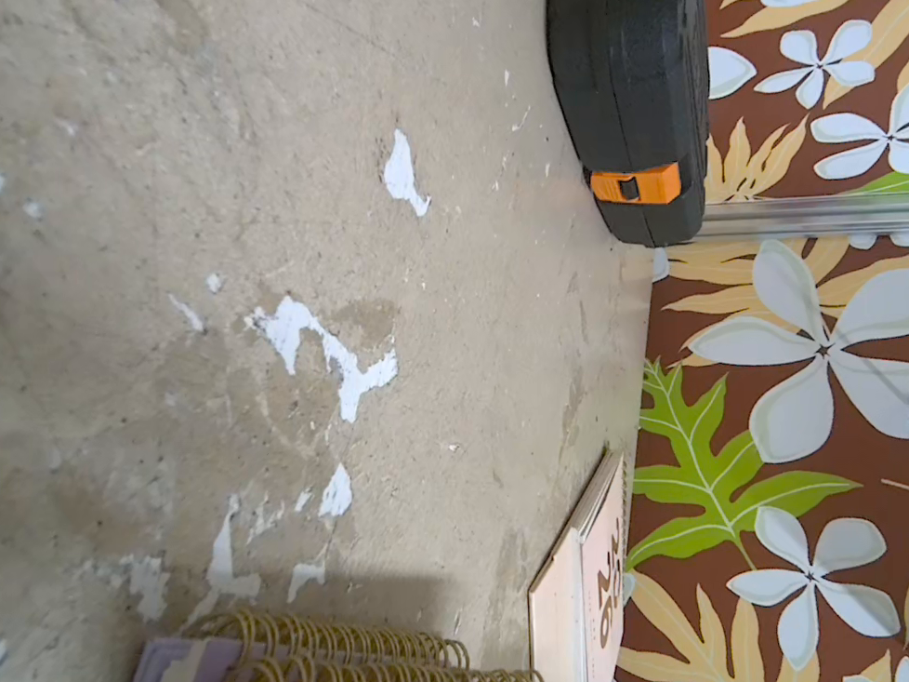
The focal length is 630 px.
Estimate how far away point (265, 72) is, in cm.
14.5
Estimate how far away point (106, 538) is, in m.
0.11
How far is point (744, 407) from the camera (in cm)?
71.0
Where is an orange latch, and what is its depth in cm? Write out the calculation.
Pixel: (651, 186)
Edge pixels: (593, 192), (681, 182)
Size in the image = √((681 − 593)² + (192 − 182)²) = 89 px
Physical size ≈ 5.5 cm
Distance = focal length × physical size / size in the image = 630 × 5.5 / 89 = 38.9 cm
